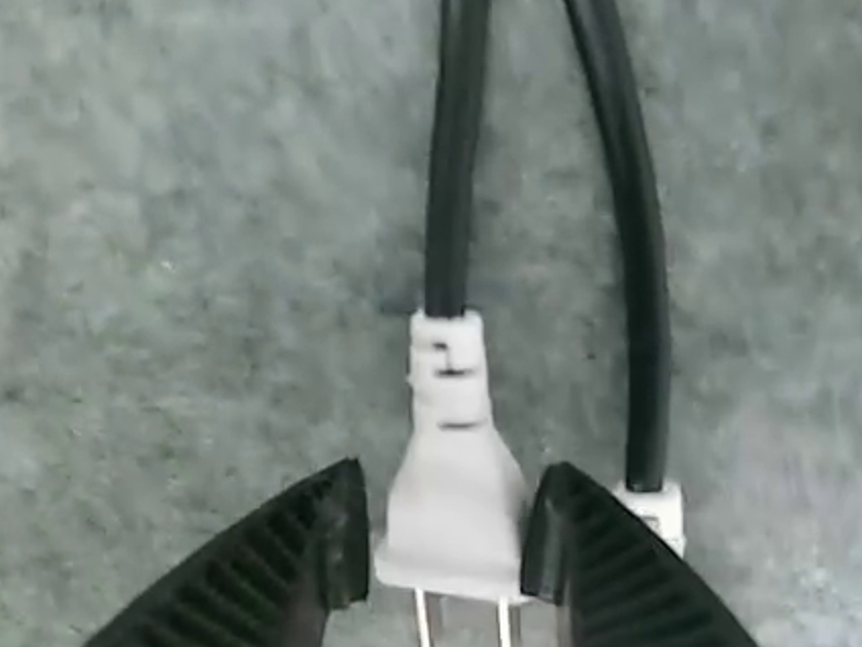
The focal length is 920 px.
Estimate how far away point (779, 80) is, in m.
0.117
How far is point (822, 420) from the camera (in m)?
0.138
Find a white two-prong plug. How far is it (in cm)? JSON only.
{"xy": [454, 505], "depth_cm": 12.3}
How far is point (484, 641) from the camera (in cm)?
15.6
